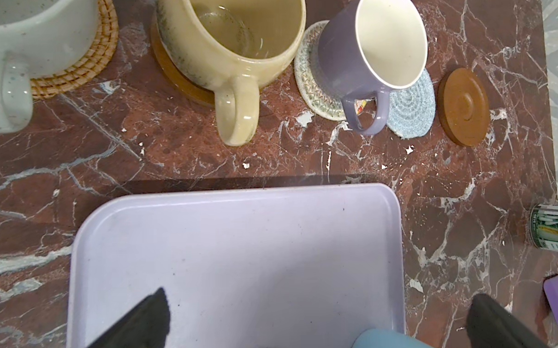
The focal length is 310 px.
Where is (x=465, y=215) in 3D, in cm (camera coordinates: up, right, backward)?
(-5.6, 27.1, -43.0)

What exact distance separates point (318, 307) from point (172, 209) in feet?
0.556

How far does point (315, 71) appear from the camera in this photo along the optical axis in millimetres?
319

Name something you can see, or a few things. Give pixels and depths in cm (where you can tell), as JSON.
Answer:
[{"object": "brown wooden coaster", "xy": [172, 75]}, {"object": "rattan coaster", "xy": [92, 60], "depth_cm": 24.1}, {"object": "cream woven coaster", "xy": [312, 84], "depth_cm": 31.9}, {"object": "lavender tray", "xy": [234, 242], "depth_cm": 29.0}]

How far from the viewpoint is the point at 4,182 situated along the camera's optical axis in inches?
9.07

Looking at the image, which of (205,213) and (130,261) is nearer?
(130,261)

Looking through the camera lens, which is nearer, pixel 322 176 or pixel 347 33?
pixel 347 33

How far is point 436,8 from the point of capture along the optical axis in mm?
411

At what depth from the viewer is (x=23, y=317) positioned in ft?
0.777

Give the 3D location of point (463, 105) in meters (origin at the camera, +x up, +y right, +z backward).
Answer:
(0.095, 0.275, -0.423)

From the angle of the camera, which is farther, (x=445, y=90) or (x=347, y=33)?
(x=445, y=90)

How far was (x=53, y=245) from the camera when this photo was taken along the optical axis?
24.2cm

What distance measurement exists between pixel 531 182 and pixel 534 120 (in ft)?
0.371

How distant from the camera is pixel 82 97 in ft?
0.804

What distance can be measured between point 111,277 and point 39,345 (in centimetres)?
5.2

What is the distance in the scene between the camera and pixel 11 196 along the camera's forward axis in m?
0.232

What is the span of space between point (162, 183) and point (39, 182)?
3.01 inches

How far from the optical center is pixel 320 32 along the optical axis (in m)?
0.301
